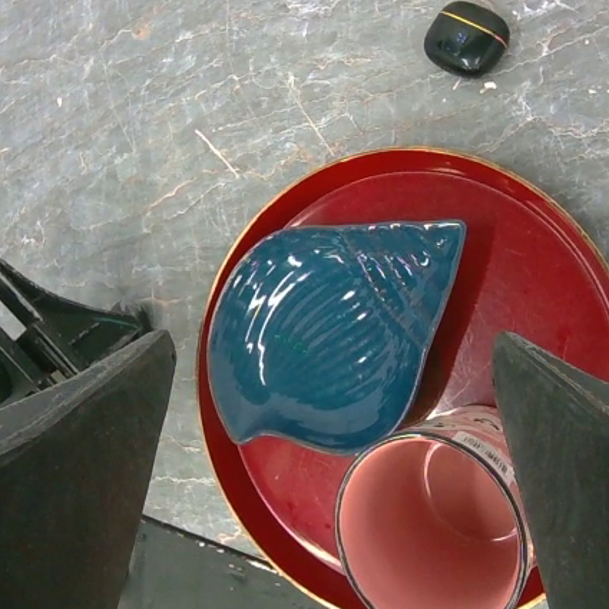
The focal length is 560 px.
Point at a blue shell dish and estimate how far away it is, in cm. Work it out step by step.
Pixel: (330, 311)
Endpoints: (320, 450), (343, 226)
Apparent span = √((343 - 320)² + (450 - 226)²) = 225 px
Actual span ≈ 14.7 cm
Depth = focal length · actual span / apparent span = 560 · 14.7 / 225 = 36.6 cm
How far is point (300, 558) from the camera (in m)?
0.38
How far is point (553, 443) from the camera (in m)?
0.11
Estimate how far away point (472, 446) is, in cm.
23.9
